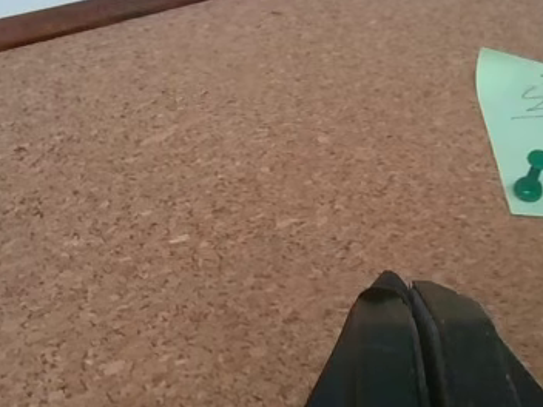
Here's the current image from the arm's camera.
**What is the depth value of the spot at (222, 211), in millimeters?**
155 mm

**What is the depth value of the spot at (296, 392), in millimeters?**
116 mm

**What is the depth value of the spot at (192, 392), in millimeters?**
117 mm

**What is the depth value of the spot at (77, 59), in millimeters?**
210 mm

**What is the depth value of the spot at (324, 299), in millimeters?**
133 mm

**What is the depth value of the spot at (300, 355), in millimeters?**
123 mm

